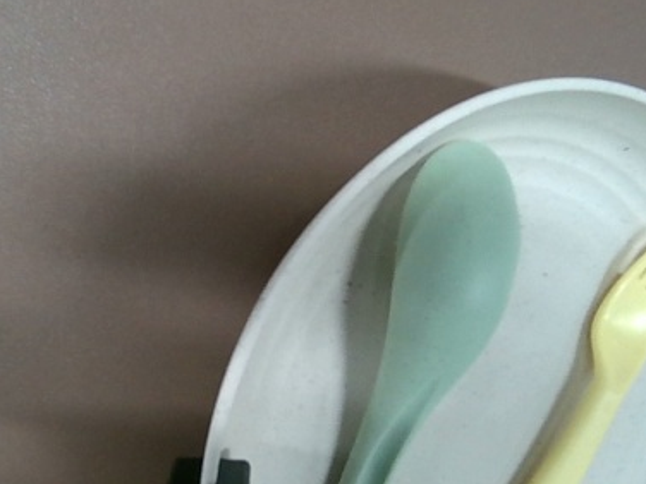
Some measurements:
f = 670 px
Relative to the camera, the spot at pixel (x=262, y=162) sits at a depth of 20 centimeters.
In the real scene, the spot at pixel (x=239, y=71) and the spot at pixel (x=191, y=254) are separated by 6 centimeters, point to point.
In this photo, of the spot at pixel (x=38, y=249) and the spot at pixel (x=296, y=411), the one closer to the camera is the spot at pixel (x=296, y=411).
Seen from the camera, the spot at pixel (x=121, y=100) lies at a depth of 19 centimeters.
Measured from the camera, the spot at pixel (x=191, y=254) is 20 centimeters away.
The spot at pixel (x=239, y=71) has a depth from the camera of 19 centimeters.
